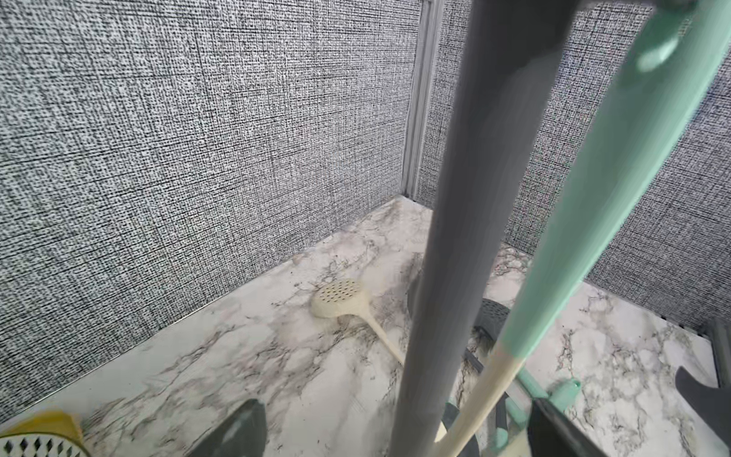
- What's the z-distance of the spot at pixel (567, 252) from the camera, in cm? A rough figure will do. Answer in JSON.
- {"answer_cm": 8}
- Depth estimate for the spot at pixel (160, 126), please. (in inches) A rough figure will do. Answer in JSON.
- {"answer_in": 16}
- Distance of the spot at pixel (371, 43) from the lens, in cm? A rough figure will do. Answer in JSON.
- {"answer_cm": 61}
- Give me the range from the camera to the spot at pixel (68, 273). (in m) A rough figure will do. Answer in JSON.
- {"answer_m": 0.39}
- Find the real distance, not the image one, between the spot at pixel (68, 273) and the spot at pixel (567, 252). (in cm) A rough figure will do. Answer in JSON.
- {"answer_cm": 51}
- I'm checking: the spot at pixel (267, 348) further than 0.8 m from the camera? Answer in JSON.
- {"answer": false}
